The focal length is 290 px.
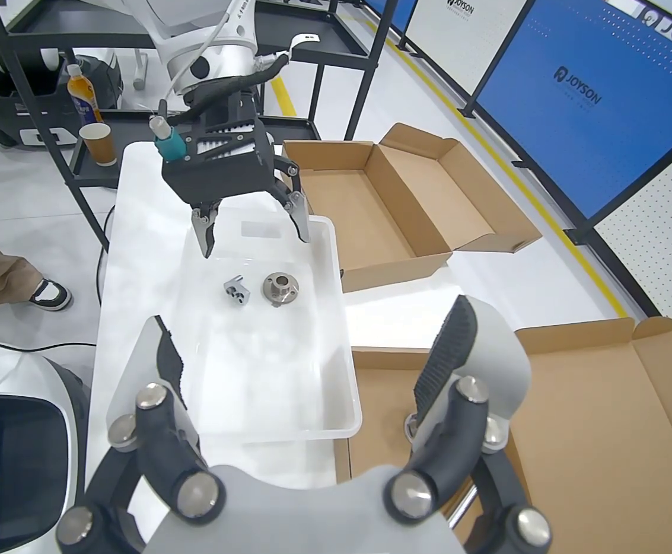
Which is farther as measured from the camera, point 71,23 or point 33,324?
point 33,324

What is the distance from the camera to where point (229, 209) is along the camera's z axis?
1.289 ft

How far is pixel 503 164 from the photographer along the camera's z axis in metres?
2.202

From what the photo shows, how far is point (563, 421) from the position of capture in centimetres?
33.4

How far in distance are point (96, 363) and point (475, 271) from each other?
1.602m

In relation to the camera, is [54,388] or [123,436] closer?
[123,436]

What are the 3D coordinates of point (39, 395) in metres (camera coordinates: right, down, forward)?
(-0.587, 0.236, 0.492)

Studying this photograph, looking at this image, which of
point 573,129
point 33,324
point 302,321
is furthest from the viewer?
point 573,129

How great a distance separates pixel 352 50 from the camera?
0.753m

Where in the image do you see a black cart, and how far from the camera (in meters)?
(89, 170), 0.742 meters

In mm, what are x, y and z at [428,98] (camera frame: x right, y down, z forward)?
(823, -1589, 2571)

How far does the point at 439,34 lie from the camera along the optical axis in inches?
100.22

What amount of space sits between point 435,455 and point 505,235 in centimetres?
57.3

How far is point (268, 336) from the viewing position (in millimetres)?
391

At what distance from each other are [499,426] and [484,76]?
2.922 metres

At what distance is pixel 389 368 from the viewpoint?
40.5 centimetres

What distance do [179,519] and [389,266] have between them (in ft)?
1.414

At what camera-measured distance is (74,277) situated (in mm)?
1017

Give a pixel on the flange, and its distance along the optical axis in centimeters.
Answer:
[281,285], 41.9 centimeters
